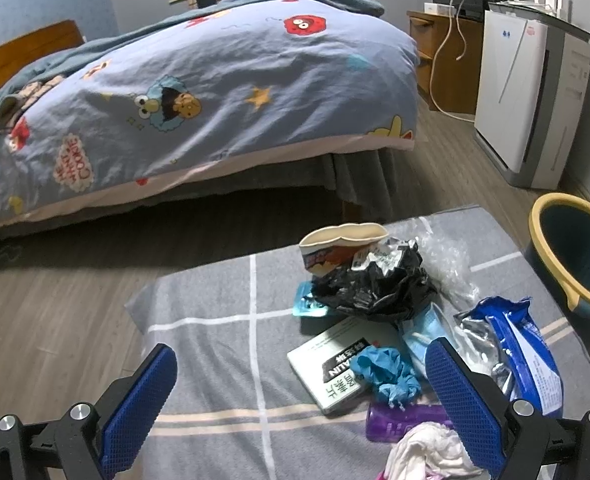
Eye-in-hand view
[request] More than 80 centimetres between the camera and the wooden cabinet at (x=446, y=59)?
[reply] yes
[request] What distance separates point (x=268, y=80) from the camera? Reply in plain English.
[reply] 49.3 centimetres.
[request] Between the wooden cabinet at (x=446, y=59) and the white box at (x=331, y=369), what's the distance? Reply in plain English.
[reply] I get 142.8 centimetres.
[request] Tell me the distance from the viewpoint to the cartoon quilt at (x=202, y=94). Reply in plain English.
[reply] Depth: 53.1 centimetres.
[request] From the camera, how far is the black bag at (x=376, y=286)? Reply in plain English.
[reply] About 26.8 centimetres.
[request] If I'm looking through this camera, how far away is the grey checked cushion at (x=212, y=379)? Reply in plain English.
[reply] 29.0 centimetres, roughly.
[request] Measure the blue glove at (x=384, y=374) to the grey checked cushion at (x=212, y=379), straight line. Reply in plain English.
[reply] Roughly 17.5 centimetres.
